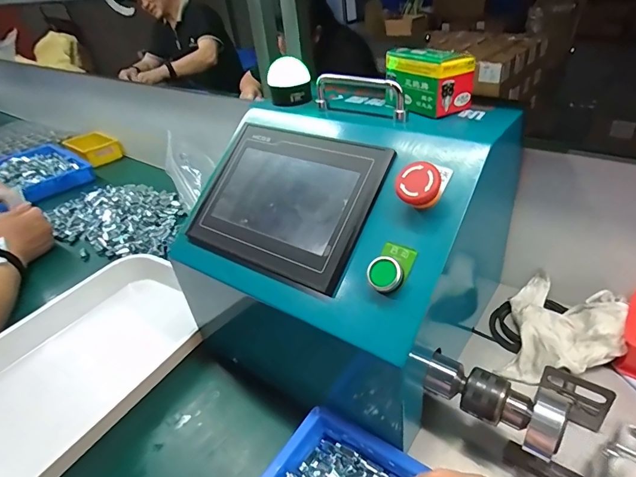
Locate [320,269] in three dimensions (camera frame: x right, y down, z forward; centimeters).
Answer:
(0.3, 2.8, 36.0)

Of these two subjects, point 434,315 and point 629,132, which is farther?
point 629,132

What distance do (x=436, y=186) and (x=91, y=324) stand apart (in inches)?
23.09

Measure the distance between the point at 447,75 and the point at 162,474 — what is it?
493mm

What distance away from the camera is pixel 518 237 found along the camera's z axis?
1.652 feet

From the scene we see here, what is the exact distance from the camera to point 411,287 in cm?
32.0

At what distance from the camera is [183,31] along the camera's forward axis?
2074 mm

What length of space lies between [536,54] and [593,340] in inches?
89.49

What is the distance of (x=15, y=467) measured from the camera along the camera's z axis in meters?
0.549

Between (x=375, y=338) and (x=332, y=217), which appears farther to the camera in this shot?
(x=332, y=217)

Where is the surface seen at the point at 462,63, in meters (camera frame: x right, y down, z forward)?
(0.140, -0.169, 0.375)

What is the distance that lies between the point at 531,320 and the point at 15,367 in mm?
679

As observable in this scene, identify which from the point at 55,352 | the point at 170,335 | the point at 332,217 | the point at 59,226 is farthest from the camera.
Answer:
the point at 59,226

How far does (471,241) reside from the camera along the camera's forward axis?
52.4 centimetres

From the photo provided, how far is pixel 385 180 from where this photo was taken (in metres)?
0.366

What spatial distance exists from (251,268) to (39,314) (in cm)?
39.2

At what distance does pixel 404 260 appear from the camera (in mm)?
329

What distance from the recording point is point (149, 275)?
2.348ft

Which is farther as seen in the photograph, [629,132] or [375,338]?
[629,132]

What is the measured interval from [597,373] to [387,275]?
30.5 cm

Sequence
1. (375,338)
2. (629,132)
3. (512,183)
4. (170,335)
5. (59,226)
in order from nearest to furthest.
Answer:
(375,338) < (512,183) < (170,335) < (59,226) < (629,132)

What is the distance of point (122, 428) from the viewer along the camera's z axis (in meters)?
0.493

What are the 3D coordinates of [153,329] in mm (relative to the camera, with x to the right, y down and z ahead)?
(-276, 154, 712)
